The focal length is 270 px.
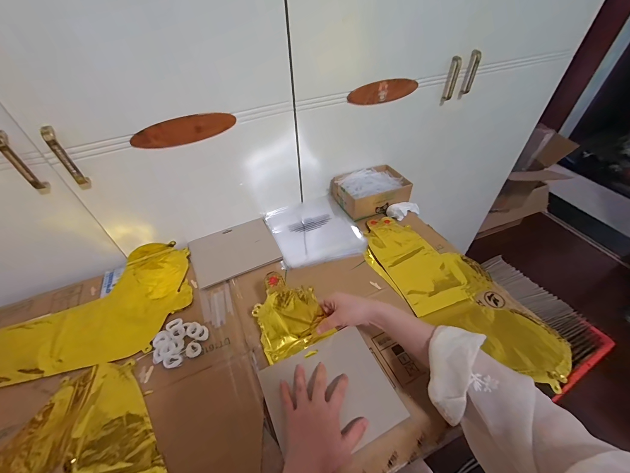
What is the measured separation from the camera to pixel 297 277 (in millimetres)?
630

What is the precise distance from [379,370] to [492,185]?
1.250m

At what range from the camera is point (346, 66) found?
58.1 centimetres

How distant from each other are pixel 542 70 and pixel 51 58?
1.338m

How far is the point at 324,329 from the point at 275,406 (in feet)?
0.460

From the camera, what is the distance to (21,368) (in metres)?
0.486

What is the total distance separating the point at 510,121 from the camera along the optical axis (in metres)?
1.103

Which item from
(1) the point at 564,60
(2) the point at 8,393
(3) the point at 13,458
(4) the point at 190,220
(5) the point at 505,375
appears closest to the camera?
(5) the point at 505,375

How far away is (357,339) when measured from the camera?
1.643 ft

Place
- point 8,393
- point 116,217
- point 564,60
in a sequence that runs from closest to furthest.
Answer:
point 8,393, point 116,217, point 564,60

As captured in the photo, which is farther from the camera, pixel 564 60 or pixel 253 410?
pixel 564 60

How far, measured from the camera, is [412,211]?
30.15 inches

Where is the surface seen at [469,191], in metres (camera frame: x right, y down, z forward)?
(0.833, -0.242, 1.455)

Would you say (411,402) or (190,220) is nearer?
(411,402)

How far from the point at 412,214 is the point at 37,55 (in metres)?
0.865

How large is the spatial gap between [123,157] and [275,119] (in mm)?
335

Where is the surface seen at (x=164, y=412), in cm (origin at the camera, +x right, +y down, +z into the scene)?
(-23.8, 27.8, 42.6)

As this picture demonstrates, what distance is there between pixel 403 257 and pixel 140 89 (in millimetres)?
694

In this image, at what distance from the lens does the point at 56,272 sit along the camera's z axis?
85.1 centimetres

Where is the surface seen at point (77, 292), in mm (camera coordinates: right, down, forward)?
(-534, 126, 608)

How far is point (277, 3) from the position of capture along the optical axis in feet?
1.808

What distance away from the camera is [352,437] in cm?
39.1

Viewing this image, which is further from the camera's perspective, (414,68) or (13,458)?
(414,68)
